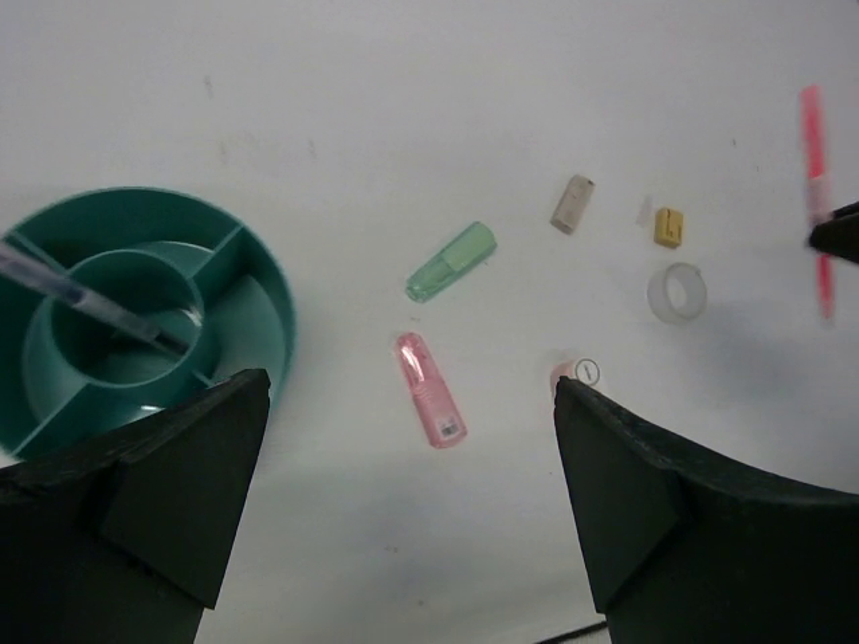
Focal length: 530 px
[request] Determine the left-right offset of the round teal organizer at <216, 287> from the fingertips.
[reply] Left: 117 mm.
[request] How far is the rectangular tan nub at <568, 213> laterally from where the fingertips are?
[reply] Right: 121 mm.
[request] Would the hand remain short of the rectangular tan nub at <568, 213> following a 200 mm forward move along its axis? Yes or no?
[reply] Yes.
